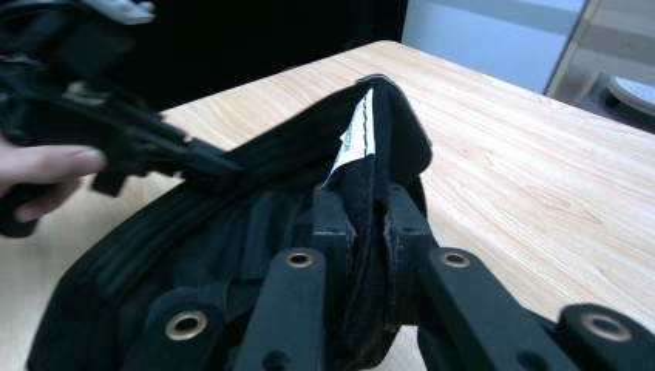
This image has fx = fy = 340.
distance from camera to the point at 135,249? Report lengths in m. The camera is 0.213m from the point at 135,249.
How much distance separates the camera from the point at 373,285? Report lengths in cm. Depth: 8.3cm.
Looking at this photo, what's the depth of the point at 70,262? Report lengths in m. 0.249m or so.
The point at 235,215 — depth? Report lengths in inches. Maybe 9.3in.
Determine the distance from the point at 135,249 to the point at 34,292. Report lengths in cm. Looks like 8.7cm.
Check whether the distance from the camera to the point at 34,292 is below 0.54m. Yep
